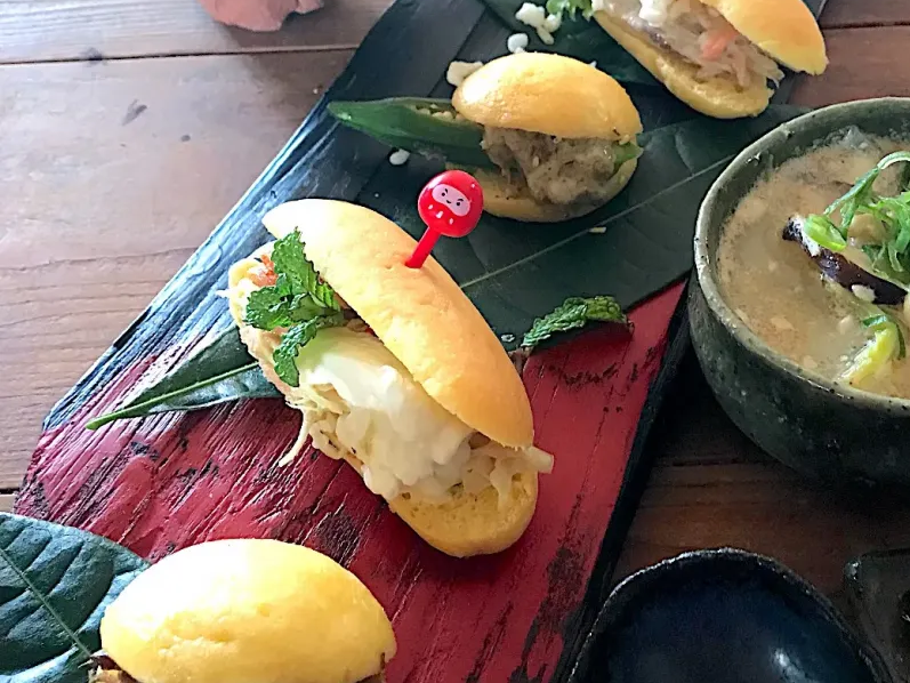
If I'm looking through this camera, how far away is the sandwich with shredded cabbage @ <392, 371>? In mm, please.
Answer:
approximately 466 millimeters
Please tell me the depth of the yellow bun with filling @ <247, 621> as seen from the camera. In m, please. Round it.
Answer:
approximately 0.42 meters
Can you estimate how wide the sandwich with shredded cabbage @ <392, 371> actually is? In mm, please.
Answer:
approximately 64 millimeters
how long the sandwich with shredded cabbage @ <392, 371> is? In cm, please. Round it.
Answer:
approximately 11 centimeters
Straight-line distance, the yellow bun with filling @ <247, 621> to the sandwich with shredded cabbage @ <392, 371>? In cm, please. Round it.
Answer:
approximately 8 centimeters
